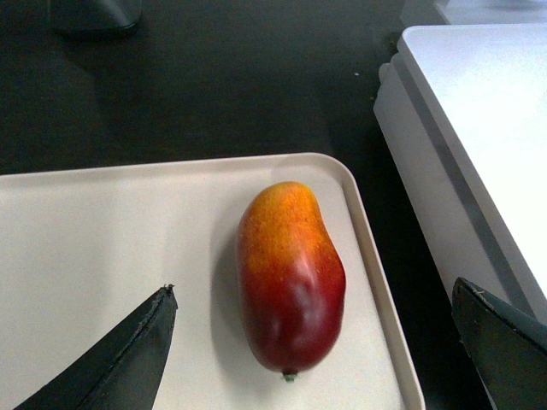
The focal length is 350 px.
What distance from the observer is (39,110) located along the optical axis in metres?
0.322

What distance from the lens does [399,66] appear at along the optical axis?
0.260 metres

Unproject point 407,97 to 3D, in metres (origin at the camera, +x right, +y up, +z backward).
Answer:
(0.091, 0.083, -0.249)

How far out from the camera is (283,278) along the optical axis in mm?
182

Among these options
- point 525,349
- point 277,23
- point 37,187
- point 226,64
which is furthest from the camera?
point 277,23

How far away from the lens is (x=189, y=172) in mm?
283

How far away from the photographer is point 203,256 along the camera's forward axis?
0.246m

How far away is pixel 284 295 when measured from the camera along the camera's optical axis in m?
0.179

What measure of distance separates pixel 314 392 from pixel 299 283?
2.90 inches

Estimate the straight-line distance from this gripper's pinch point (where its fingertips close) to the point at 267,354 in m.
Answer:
0.096

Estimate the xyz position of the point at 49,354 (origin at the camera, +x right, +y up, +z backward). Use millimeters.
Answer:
(-141, -87, -209)

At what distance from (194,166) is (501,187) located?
214 millimetres

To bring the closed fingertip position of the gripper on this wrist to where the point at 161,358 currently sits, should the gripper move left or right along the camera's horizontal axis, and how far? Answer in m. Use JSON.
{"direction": "left", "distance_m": 0.040}

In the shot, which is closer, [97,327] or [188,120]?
[97,327]

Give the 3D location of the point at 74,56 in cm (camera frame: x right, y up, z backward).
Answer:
(-22.1, 16.7, -36.8)

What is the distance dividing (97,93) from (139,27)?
12.0cm

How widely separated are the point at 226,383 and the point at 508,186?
0.635 feet

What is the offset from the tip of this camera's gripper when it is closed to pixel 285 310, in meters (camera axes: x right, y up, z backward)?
(-0.006, -0.028, -0.078)

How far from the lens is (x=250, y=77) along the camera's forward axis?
14.23 inches

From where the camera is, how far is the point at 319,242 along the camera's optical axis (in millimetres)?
200

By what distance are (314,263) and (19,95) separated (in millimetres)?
337

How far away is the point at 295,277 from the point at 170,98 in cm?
24.4

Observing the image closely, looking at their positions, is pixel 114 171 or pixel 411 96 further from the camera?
pixel 114 171

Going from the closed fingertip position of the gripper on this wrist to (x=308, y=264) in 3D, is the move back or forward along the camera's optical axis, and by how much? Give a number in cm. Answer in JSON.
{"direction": "forward", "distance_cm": 8.6}

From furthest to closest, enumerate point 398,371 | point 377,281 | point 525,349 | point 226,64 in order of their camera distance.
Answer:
point 226,64
point 377,281
point 398,371
point 525,349

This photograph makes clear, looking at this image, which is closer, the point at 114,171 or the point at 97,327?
the point at 97,327

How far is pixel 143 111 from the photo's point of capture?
1.073 feet
